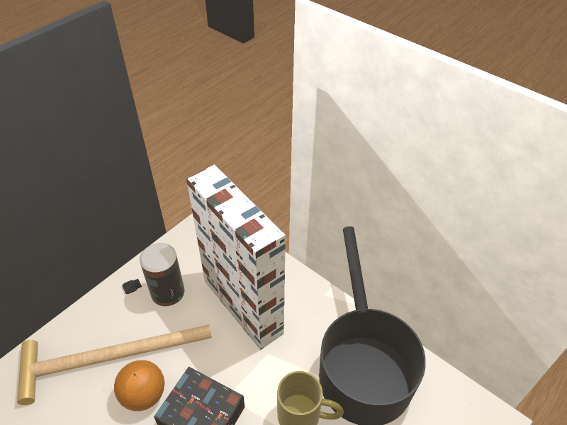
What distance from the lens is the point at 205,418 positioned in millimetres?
835

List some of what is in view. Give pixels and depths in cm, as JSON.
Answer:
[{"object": "pot", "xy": [369, 357], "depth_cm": 95.7}, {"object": "can", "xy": [162, 274], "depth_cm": 94.8}]

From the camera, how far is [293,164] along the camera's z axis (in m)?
1.457

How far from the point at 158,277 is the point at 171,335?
0.109 metres

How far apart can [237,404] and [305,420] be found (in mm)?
113

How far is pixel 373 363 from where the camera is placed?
0.949 m

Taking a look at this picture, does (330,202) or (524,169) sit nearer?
(524,169)

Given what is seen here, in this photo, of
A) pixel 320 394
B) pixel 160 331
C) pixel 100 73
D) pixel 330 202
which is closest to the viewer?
pixel 320 394

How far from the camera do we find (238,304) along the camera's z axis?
945 millimetres

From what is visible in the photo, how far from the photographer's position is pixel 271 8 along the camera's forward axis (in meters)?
3.661

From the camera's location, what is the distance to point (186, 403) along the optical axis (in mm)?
852

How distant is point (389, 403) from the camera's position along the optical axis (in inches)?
31.80

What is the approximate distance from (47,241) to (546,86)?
9.479 ft

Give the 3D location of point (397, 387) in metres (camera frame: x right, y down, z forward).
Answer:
(0.198, 0.303, 0.920)

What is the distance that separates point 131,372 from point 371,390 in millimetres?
406

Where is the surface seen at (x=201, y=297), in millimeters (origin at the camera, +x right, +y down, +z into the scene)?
(-161, 167, 1044)

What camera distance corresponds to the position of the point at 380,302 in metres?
1.565

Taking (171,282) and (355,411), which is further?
(171,282)
